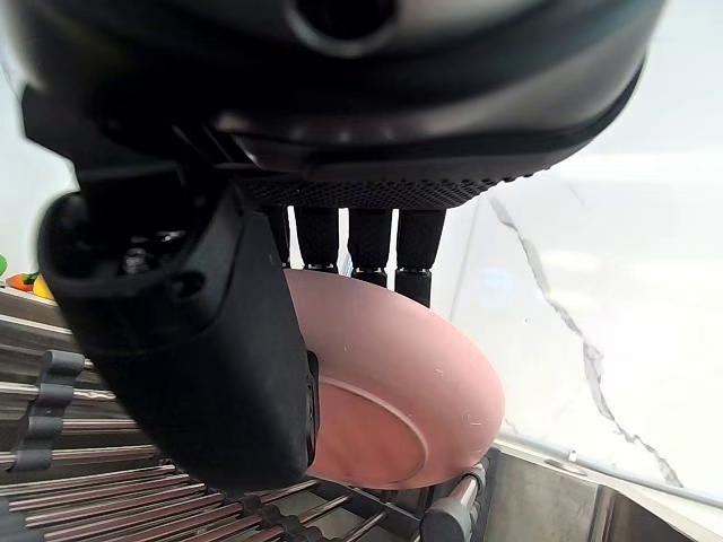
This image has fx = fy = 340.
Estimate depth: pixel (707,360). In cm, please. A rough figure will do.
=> 35
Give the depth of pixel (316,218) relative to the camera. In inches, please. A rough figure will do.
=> 5
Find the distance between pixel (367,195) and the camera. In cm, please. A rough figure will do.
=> 7
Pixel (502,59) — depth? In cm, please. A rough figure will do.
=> 4
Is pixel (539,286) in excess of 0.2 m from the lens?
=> yep
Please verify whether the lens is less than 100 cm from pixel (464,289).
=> yep
